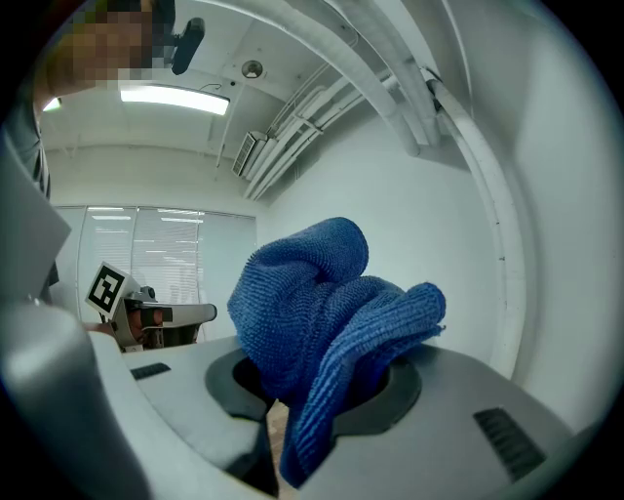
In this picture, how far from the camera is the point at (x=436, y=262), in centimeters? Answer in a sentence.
The point at (x=436, y=262) sits 89 cm from the camera.
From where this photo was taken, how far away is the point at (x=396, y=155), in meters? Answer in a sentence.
Measured from the camera, the point at (x=396, y=155) is 1.09 m away.
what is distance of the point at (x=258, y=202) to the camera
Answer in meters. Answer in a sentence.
The z-distance from the camera to the point at (x=258, y=202) is 2.92 m.
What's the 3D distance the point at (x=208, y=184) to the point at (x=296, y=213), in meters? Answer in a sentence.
A straight line from the point at (x=208, y=184) to the point at (x=296, y=213) would be 1.84 m long.
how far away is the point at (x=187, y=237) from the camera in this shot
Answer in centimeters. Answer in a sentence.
The point at (x=187, y=237) has a depth from the camera of 202 cm.
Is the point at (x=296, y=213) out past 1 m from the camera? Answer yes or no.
Yes.
